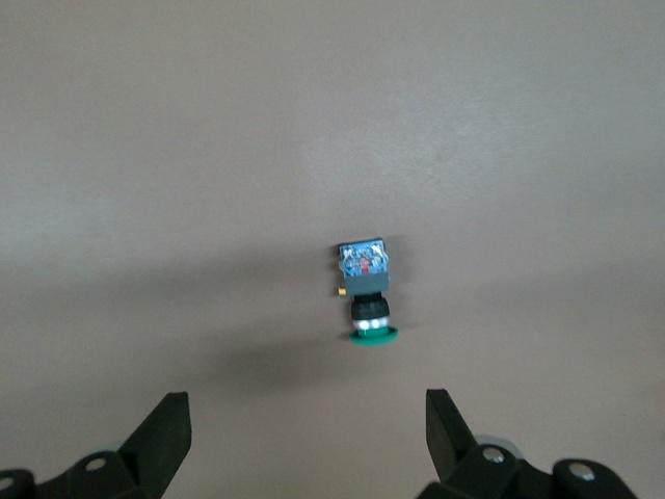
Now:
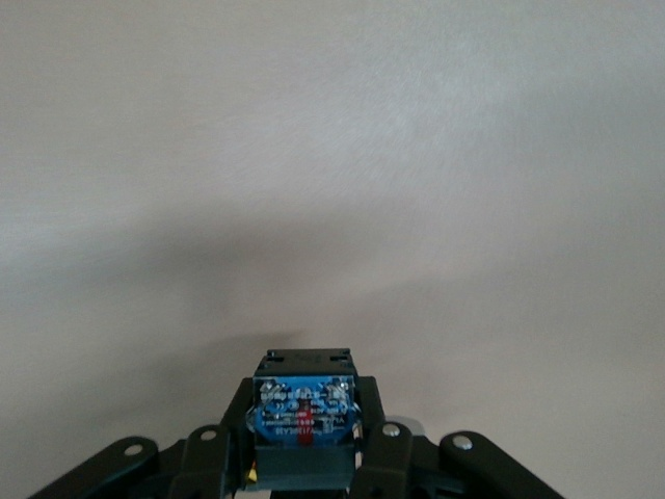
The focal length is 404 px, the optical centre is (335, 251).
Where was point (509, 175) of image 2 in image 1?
[495, 189]
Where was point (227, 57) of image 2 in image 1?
[324, 101]
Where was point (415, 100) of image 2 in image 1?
[437, 136]
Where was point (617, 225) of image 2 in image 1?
[568, 230]
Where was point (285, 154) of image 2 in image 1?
[352, 162]
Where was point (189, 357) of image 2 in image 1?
[275, 285]
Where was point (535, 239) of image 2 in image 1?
[510, 234]
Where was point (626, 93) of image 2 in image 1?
[577, 144]
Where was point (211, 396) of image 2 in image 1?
[285, 313]
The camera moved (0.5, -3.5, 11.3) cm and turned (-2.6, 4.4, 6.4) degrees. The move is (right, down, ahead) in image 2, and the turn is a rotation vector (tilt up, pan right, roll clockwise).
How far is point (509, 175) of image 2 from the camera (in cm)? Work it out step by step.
Match in image 1: (495, 189)
Lens distortion: small
Without the rotation = (495, 189) rotated by (2.6, -4.4, -6.4) degrees = (453, 156)
Shift in x = 453 - 509 = -56 px
Pixels from centre = 453 - 335 = 118 px
Depth = (focal length * move right - pixels from centre * move ahead) / shift = (404 * 0.5 - 118 * 11.3) / (-56) = (202 - 1333.4) / (-56) = -1131.4 / (-56) = 20.2 cm
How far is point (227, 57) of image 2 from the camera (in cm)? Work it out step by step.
Match in image 1: (324, 101)
Lens distortion: small
Without the rotation = (324, 101) rotated by (2.6, -4.4, -6.4) degrees = (274, 83)
Shift in x = 274 - 227 = 47 px
Pixels from centre = 274 - 335 = -61 px
Depth = (focal length * move right - pixels from centre * move ahead) / shift = (404 * 0.5 - (-61) * 11.3) / 47 = (202 - (-689.3)) / 47 = 891.3 / 47 = 19.0 cm
